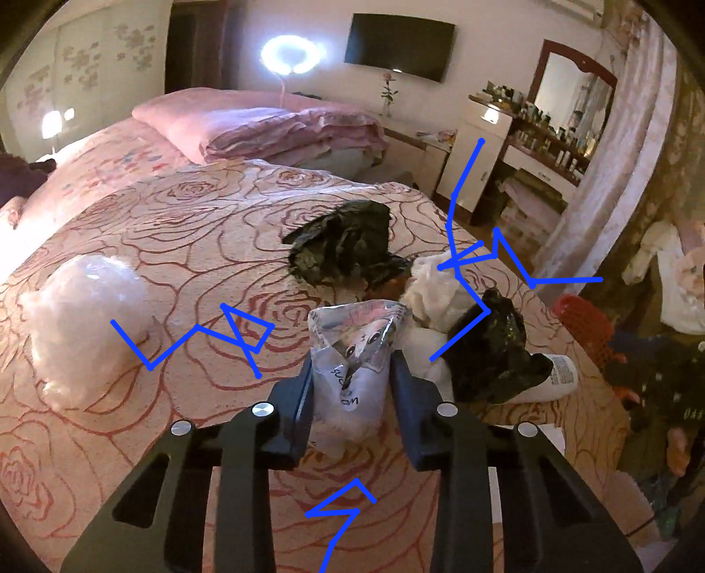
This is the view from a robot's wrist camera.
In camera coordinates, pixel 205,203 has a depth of 26.3 centimeters.
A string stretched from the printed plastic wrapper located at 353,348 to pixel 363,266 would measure 7.7 centimeters.
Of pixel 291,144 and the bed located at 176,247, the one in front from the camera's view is the bed located at 176,247.
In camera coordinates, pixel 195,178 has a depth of 31.6 centimeters.
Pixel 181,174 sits 31.7 centimeters from the camera.
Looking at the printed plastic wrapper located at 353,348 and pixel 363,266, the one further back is pixel 363,266.
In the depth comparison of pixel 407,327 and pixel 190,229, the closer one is pixel 407,327.
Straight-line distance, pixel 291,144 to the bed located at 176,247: 70.3 centimeters.
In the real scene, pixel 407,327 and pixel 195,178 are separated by 35.8 centimeters, point to point.
